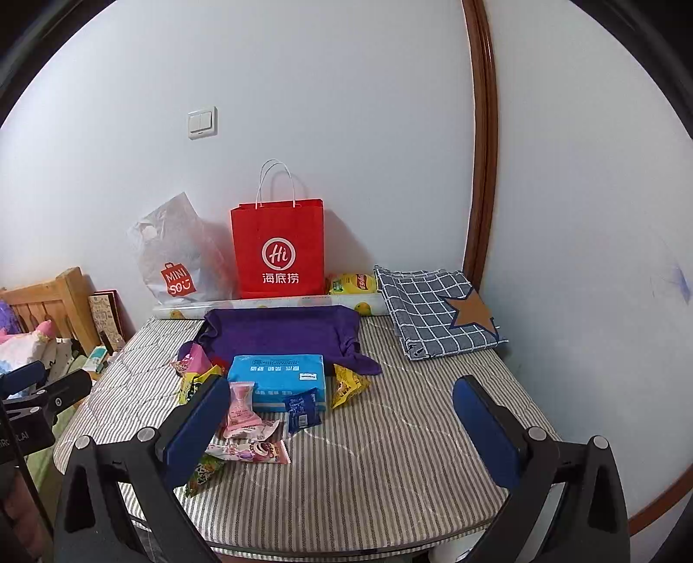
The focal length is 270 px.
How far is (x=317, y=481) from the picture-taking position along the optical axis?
0.940 feet

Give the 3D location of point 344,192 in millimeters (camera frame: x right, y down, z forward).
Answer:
(4, -298, 688)

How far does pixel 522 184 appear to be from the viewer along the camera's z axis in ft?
1.693

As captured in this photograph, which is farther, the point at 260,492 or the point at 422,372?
the point at 422,372

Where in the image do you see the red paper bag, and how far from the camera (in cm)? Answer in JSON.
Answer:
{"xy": [278, 246], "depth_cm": 63.2}

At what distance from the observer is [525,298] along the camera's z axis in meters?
0.562

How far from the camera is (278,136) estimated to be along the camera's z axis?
23.45 inches

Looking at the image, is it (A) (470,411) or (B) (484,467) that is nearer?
(A) (470,411)

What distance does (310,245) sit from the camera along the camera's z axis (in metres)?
0.633

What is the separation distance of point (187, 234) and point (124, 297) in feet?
1.684

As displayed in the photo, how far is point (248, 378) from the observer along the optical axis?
0.379m

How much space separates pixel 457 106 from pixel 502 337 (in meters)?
0.656

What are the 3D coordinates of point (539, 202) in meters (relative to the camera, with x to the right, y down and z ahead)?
(0.460, -0.232, 0.464)

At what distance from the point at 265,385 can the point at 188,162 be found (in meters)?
0.654

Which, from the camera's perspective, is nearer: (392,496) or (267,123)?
(392,496)

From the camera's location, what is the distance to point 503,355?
2.154ft

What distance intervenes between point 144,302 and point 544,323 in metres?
1.229

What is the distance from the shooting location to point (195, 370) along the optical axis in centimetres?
33.6
